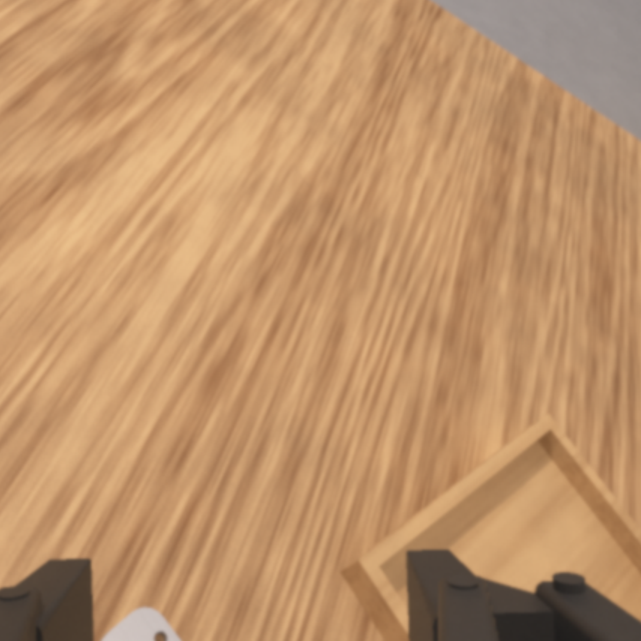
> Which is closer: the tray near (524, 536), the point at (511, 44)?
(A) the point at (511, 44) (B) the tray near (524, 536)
B
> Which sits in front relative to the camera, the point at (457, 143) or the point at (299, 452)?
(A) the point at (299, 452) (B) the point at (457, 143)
A
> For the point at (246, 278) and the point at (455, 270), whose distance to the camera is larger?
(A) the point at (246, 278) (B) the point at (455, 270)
B
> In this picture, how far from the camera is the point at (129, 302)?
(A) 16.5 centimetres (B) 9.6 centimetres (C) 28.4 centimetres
C
